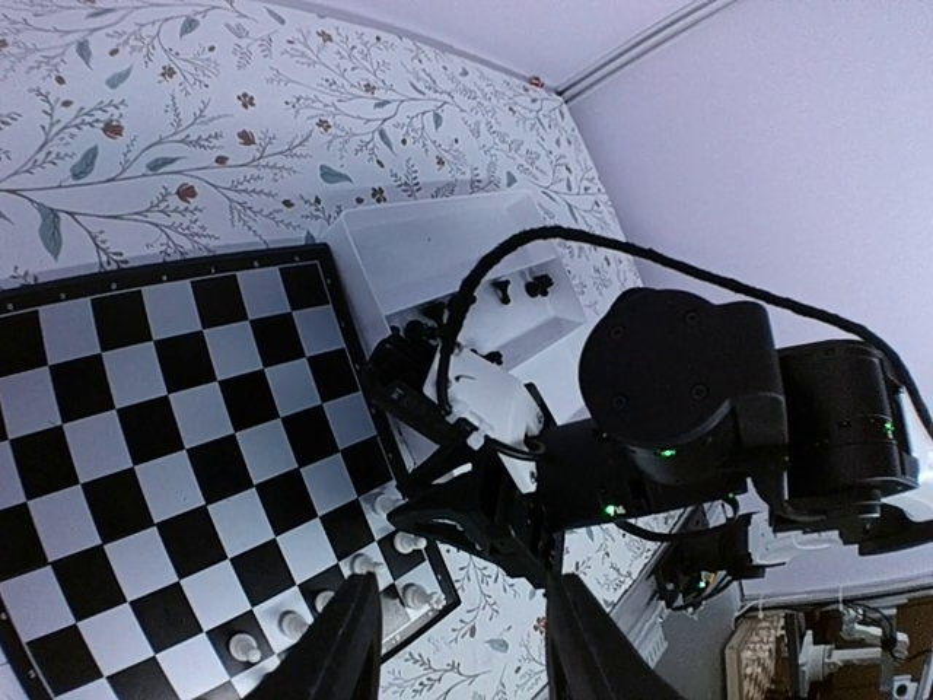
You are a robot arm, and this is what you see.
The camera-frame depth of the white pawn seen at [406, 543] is 31.0 cm.
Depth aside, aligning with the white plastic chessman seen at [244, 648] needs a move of 11.8 cm left and 15.4 cm down.
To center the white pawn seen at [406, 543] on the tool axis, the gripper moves 3.9 cm left and 16.6 cm down.
